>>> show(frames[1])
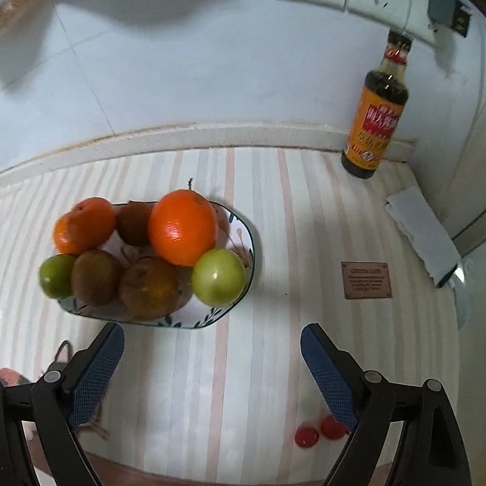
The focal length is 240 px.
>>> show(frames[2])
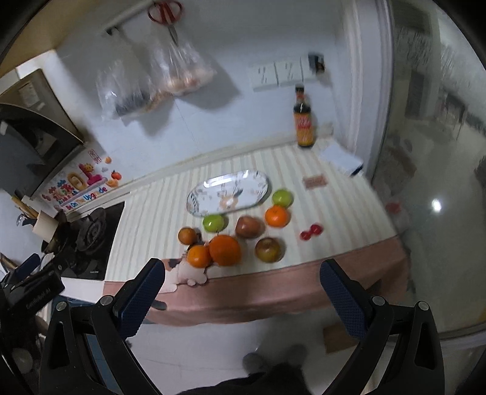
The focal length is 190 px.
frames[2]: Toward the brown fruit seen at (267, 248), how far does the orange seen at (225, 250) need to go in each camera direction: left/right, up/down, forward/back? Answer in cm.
right 9.9 cm; up 0.6 cm; back 1.5 cm
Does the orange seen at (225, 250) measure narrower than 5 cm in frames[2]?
no
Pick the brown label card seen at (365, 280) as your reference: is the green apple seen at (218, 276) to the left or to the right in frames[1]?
left
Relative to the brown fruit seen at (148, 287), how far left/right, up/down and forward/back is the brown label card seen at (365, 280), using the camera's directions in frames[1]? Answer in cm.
right 25.2 cm; up 0.0 cm; forward 3.7 cm
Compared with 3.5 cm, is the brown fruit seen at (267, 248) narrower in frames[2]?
no
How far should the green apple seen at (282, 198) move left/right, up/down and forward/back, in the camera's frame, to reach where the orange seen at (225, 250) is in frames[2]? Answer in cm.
left 15.2 cm; down 12.7 cm; back 7.1 cm
